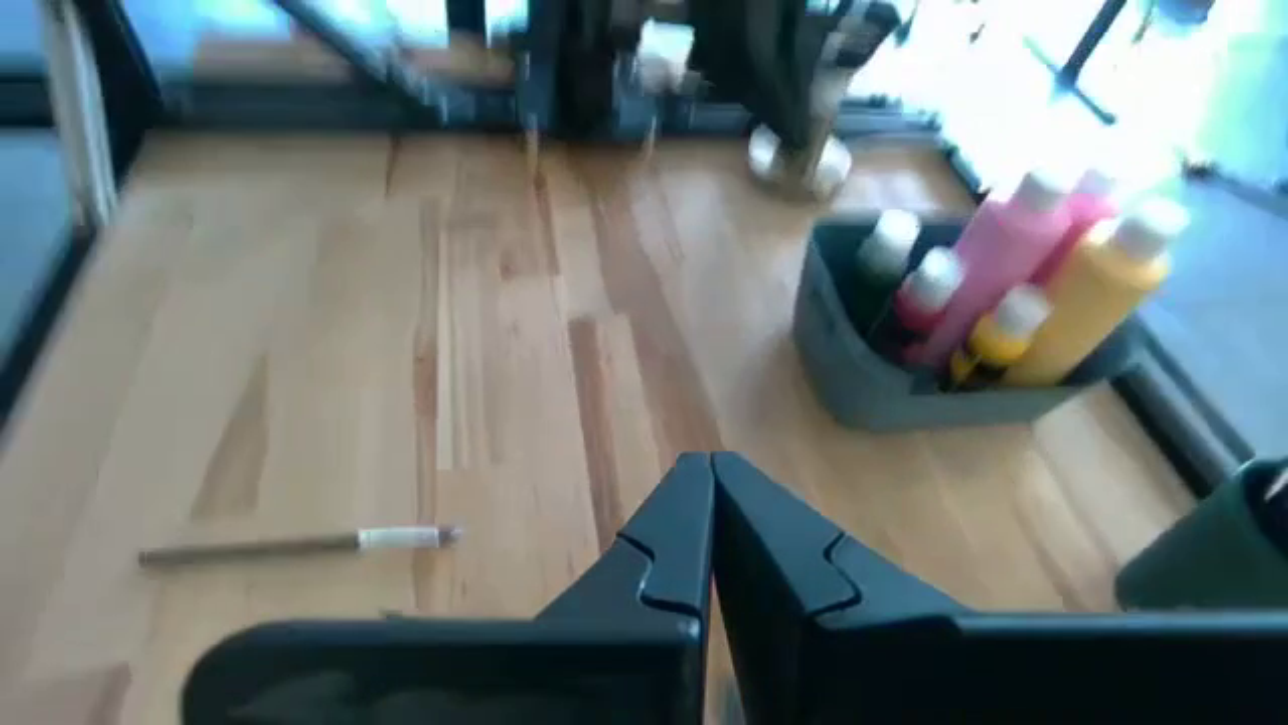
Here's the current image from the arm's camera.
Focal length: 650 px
The tall yellow bottle at (1115, 268): how wide?
=> 50 millimetres wide.
Distance between the tall yellow bottle at (1115, 268) and the tall pink bottle at (1017, 228) please
=> 56 millimetres
